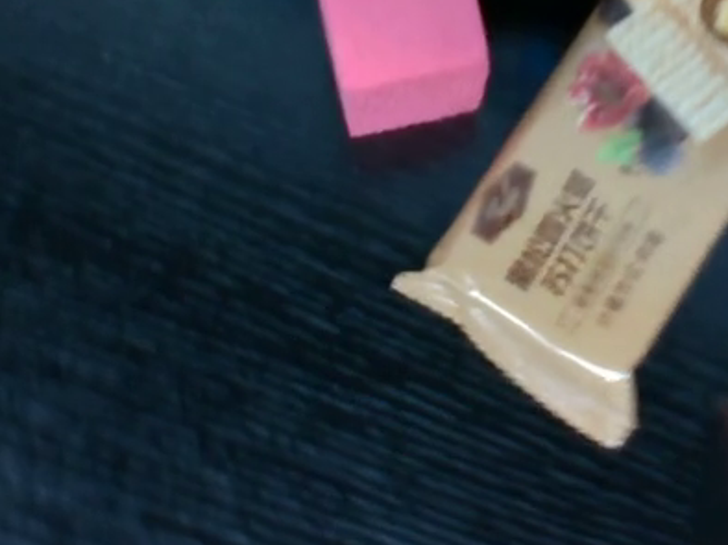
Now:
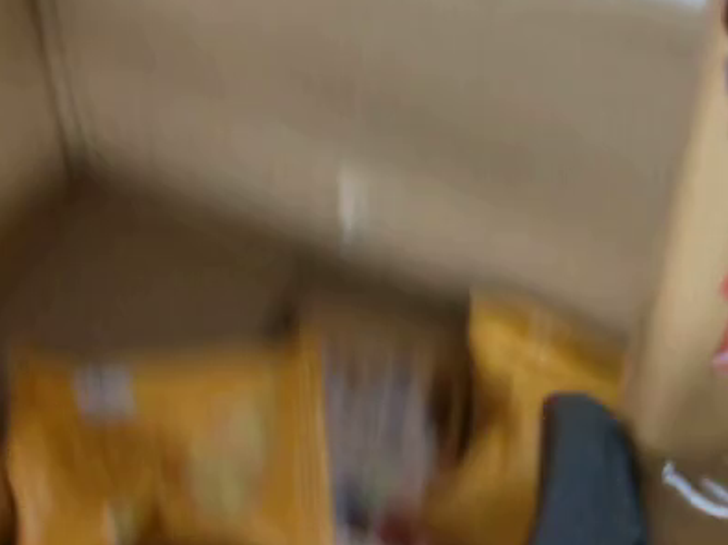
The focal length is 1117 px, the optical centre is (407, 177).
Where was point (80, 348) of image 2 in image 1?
out of view
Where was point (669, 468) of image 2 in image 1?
moved
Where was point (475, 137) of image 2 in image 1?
out of view
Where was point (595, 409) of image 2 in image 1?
on the gripper
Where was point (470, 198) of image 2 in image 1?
out of view
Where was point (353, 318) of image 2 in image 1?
out of view
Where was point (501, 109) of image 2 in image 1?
out of view
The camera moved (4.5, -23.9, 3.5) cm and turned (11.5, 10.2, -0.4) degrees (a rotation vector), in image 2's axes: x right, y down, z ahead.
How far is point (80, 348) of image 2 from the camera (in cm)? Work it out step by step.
In image 1: out of view, so can't triangulate
Depth ≈ 36.2 cm
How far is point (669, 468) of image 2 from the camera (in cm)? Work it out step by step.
In image 1: it moved, so can't triangulate
Depth ≈ 10.6 cm
